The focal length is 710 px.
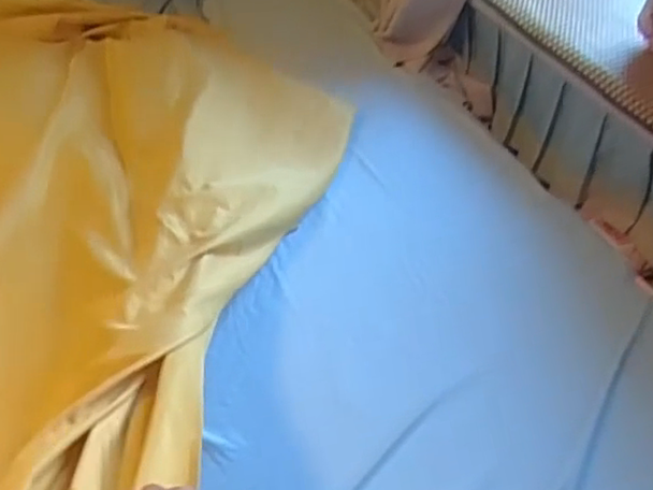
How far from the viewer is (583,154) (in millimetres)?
1378

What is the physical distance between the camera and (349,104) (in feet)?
4.690

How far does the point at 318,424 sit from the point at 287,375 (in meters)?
0.090

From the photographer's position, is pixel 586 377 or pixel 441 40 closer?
pixel 586 377

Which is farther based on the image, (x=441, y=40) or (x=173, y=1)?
(x=173, y=1)

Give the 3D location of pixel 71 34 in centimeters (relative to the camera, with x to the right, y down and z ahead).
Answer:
(-51.9, -42.8, 148.7)

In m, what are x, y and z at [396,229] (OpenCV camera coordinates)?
(0.128, -0.028, 1.274)

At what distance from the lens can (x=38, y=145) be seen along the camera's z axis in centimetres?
128.3

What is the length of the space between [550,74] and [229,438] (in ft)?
3.053

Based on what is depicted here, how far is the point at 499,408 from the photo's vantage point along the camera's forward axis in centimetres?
101.1

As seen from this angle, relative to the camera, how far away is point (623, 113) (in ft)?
4.094

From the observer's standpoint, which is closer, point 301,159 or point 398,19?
point 301,159

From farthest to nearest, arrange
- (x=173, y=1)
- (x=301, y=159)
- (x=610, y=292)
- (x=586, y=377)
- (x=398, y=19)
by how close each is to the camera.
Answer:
(x=173, y=1)
(x=398, y=19)
(x=301, y=159)
(x=610, y=292)
(x=586, y=377)

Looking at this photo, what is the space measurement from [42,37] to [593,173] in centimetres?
114.6

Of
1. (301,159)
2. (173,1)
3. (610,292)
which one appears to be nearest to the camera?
(610,292)

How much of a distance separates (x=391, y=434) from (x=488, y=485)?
149mm

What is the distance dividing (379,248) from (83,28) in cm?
79.1

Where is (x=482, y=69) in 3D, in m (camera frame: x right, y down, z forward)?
(0.355, -0.398, 1.591)

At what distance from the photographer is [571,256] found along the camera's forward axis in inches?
47.82

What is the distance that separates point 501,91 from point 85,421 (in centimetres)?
115.4

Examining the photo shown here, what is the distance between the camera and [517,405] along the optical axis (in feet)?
3.313

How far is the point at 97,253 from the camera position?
1.083 metres

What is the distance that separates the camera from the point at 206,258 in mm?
1024
